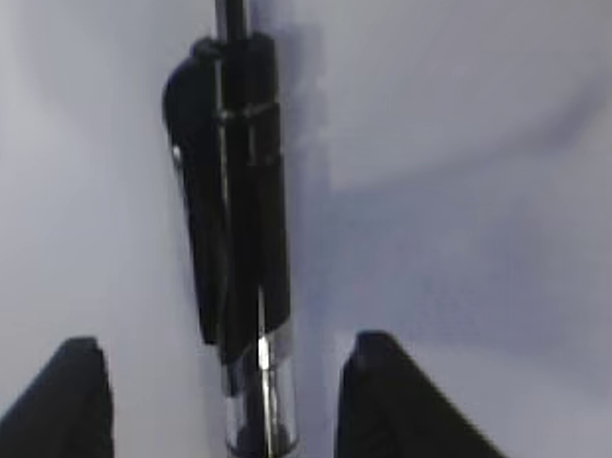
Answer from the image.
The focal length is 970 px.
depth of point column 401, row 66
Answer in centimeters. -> around 13.3 cm
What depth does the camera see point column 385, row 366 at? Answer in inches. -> around 4.3 in
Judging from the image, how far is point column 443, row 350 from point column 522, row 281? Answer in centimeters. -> around 1.7 cm
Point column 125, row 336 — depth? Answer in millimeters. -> around 156 mm
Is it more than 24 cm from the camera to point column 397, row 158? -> no
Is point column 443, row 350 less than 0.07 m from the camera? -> no
